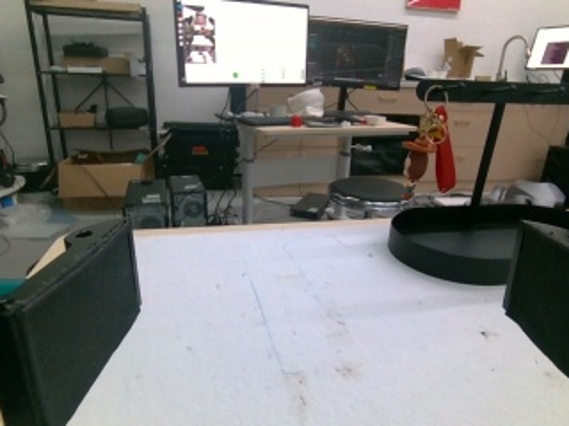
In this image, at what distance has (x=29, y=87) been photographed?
275.2 centimetres

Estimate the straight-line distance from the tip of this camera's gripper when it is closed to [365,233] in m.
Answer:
0.401

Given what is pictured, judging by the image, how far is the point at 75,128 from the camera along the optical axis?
8.786 ft

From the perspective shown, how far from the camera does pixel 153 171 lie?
8.989 ft

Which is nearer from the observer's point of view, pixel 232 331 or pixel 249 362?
pixel 249 362

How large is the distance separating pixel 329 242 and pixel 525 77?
4.002 m

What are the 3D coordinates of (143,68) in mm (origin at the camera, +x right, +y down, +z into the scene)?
(-995, -1021, 2707)

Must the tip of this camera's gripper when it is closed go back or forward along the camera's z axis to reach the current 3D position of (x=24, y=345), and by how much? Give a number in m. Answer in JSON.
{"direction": "back", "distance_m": 0.059}

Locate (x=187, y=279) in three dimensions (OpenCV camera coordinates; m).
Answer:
(-0.094, 0.065, 0.374)

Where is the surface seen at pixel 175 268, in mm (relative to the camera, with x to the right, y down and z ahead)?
(-112, 57, 394)

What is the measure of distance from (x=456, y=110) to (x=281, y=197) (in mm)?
1478

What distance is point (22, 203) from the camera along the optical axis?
2.483 meters

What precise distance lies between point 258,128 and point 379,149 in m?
1.647

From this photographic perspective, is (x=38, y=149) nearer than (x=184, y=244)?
No

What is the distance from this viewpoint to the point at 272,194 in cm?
281.8

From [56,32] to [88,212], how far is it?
137.8 centimetres

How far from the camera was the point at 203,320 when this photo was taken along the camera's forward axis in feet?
1.026

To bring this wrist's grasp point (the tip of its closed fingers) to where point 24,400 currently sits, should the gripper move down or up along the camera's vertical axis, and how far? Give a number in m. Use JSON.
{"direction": "down", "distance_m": 0.020}

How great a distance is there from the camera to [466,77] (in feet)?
10.601

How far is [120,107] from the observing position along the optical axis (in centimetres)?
289.1

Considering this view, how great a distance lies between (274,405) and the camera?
0.764 feet

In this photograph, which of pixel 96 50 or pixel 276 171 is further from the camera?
pixel 96 50

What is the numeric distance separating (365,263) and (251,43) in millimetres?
1529

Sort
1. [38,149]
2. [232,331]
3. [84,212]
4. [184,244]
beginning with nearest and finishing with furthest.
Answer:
[232,331], [184,244], [84,212], [38,149]

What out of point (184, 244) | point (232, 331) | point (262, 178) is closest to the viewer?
point (232, 331)

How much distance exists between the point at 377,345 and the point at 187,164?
271.5 centimetres

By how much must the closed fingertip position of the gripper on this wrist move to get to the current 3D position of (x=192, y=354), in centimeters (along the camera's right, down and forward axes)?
(-7.4, 9.3, 16.1)
